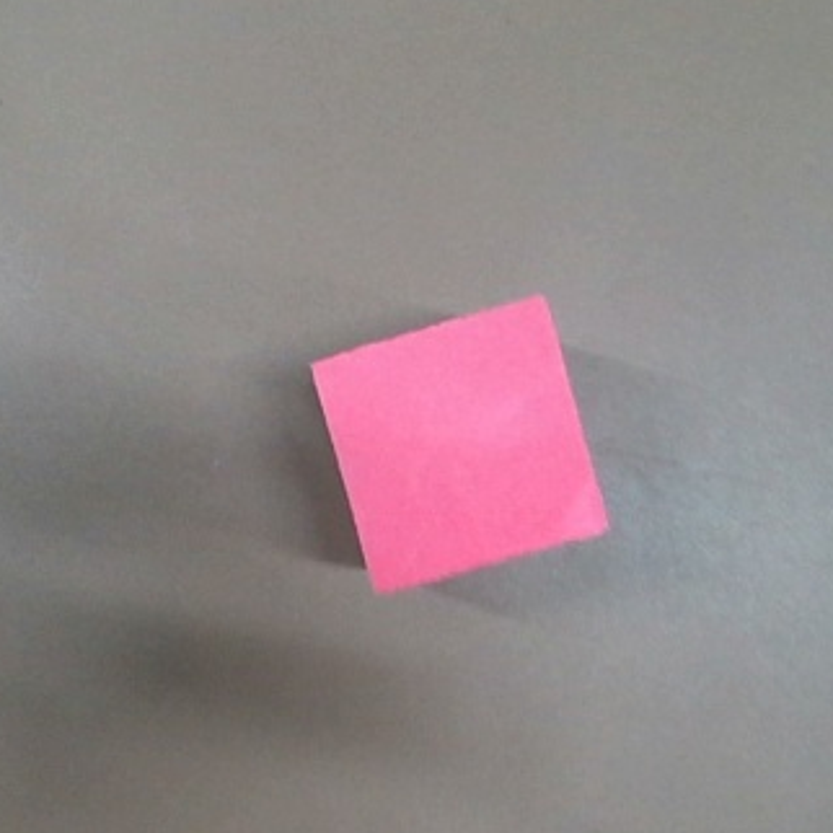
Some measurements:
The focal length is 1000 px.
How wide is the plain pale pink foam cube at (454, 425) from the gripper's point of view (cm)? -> 5.9 cm.
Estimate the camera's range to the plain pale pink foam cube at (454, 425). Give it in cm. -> 24.4 cm.
